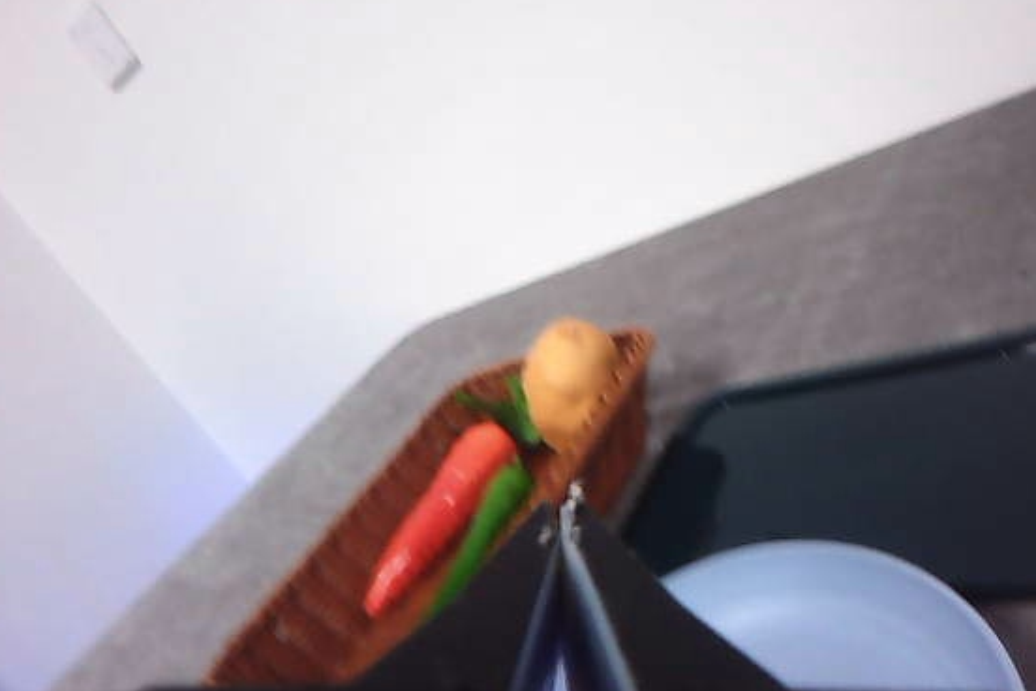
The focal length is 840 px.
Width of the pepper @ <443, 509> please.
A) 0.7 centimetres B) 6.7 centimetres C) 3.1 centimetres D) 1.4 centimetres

C

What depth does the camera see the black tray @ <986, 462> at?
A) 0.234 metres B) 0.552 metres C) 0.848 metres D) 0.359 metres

D

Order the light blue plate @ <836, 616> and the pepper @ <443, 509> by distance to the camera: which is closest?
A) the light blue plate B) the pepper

A

